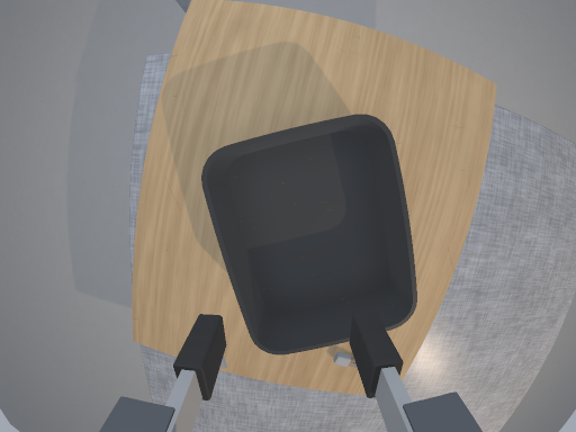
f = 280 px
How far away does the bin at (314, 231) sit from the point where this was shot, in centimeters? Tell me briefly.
Somewhere near 31.0 cm.
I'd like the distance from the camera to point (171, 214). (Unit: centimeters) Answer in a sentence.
That's 31.3 cm.
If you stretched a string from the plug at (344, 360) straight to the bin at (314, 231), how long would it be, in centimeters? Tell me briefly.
approx 18.3 cm
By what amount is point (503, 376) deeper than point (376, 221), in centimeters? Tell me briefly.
About 5.4 cm.
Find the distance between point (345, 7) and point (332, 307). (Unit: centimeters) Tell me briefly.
Approximately 137.0 cm.
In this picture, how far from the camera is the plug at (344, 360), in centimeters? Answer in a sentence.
It's roughly 33.0 cm from the lens.
